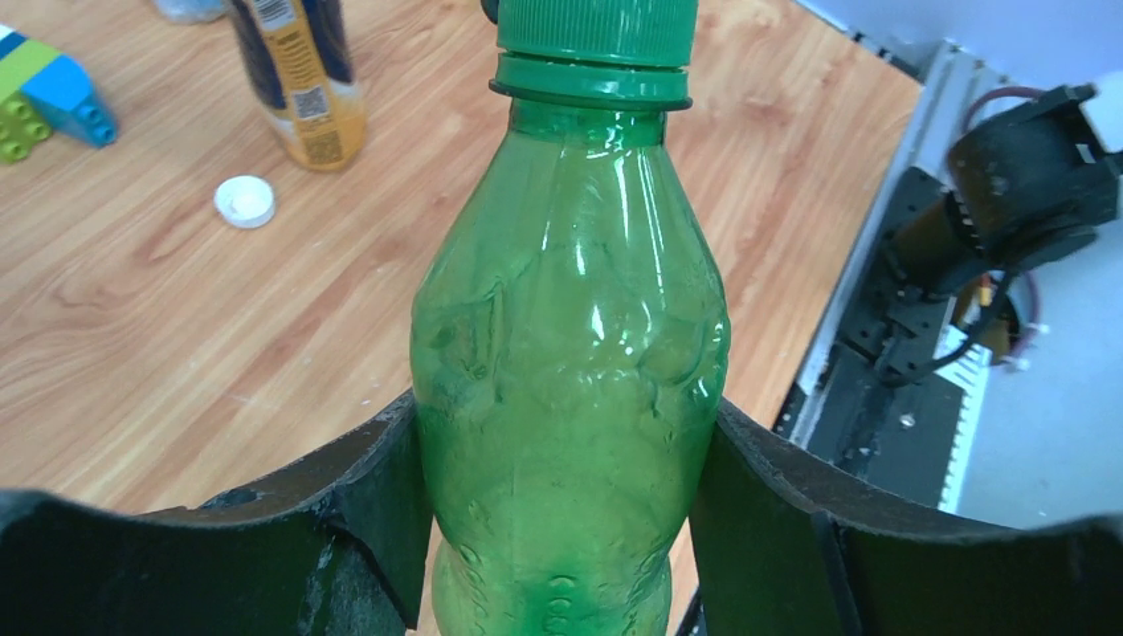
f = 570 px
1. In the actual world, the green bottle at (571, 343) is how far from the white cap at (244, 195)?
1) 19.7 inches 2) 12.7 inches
2
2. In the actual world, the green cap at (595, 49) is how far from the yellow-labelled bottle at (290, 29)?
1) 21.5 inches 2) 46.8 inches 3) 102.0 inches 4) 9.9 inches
4
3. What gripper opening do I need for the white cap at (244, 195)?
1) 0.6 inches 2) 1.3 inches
2
